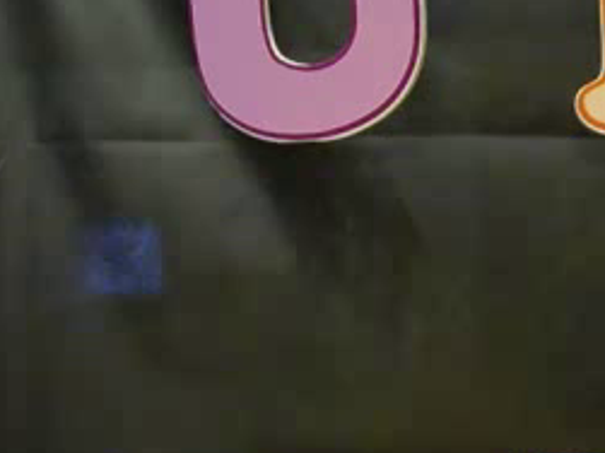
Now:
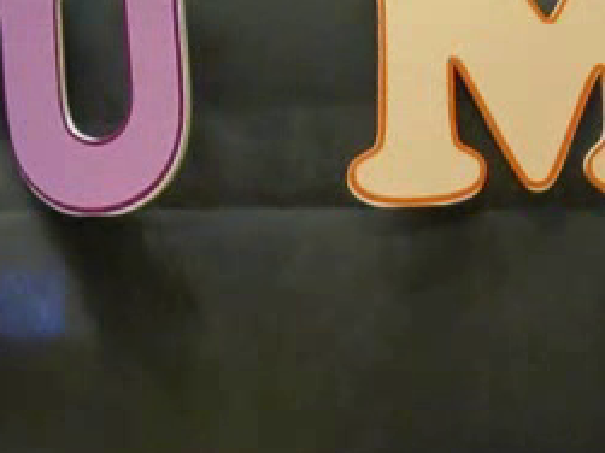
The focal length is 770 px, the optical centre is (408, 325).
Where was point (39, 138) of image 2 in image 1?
[239, 66]
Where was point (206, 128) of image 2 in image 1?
[432, 55]
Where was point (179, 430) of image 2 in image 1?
[391, 361]
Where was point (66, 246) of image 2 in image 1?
[263, 175]
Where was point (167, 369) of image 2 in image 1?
[380, 299]
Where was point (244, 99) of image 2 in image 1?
[461, 30]
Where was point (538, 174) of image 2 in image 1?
out of view
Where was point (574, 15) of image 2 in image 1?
out of view
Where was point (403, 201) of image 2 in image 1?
out of view
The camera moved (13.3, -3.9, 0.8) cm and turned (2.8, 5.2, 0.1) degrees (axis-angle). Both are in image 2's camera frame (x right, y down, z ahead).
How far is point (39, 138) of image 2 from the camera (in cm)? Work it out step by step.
In image 1: (239, 66)
Lens distortion: too large to triangulate
Depth by eye ≈ 65.9 cm
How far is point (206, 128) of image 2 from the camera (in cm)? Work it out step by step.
In image 1: (432, 55)
Lens distortion: too large to triangulate
Depth by eye ≈ 66.4 cm
